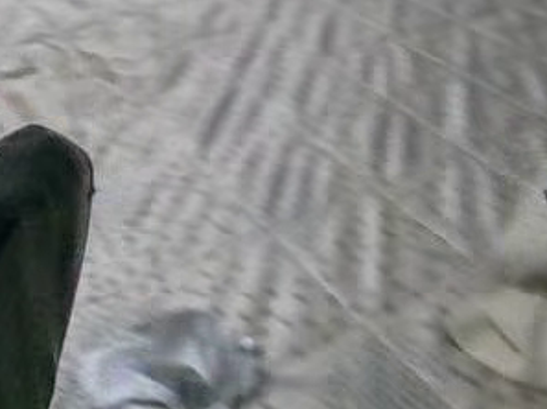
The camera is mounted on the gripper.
the point at (201,179) camera range (cm) = 55
the point at (518,284) or the point at (339,23) farther away = point at (339,23)
farther from lens, the point at (91,319) or the point at (172,85) = point at (172,85)
